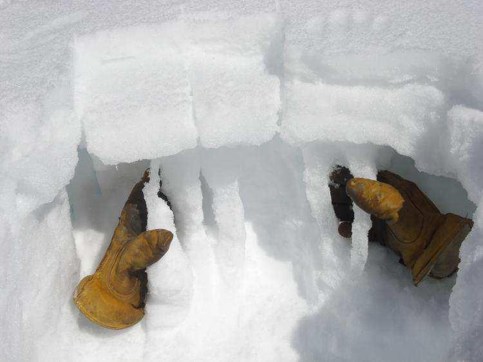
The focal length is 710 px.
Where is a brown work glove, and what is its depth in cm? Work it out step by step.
Location: (123, 267)
Opposite edges: (102, 325), (148, 170)
Size in the image = √((148 - 102)² + (325 - 170)²) = 162 px
True size ≈ 27.5 cm
Depth = focal length · true size / size in the image = 710 · 27.5 / 162 = 120.5 cm
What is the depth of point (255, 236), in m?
1.355
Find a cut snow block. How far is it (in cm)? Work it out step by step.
Location: (361, 114)
Opposite edges: (285, 113), (440, 116)
Size in the image = √((440 - 285)² + (116 - 113)²) = 155 px
True size ≈ 24.1 cm
Depth = focal length · true size / size in the image = 710 · 24.1 / 155 = 110.4 cm
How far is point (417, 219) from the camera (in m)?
1.178
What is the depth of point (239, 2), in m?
1.179
